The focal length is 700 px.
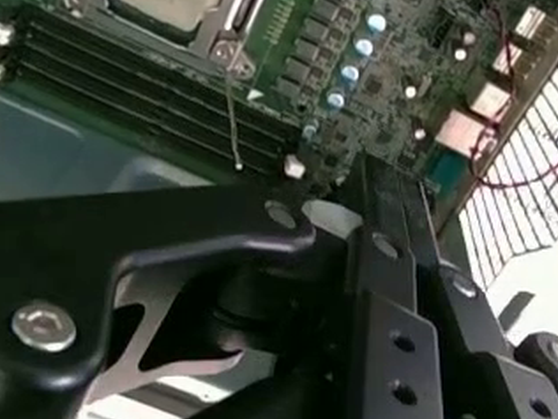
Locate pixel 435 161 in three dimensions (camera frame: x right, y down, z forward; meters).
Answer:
(0.079, -0.024, 0.350)

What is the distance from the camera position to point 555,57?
0.944 feet

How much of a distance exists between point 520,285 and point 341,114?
0.486ft

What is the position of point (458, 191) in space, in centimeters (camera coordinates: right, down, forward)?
(8.6, -0.8, 33.2)

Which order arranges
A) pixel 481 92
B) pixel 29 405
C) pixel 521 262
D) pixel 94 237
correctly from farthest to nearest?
1. pixel 481 92
2. pixel 521 262
3. pixel 94 237
4. pixel 29 405

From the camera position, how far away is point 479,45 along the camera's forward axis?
1.052 feet

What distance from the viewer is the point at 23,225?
3.39 inches

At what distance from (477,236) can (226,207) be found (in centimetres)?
20.4

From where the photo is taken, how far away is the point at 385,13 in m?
0.319

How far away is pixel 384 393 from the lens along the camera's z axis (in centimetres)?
7.8

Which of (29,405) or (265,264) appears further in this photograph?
(265,264)

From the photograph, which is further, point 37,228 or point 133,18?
point 133,18

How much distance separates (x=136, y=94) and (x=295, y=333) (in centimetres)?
25.8

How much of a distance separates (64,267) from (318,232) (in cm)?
5.0

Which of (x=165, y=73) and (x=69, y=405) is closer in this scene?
(x=69, y=405)

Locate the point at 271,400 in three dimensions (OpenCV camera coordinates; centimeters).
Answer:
(-0.1, 2.2, 8.1)

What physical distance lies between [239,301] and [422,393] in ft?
0.120

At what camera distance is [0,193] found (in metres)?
0.296

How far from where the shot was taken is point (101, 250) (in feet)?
0.288

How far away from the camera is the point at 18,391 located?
0.067 m

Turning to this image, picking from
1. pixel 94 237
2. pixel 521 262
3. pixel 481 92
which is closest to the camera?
pixel 94 237

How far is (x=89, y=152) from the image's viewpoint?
347 mm

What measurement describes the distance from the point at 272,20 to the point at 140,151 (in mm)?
97
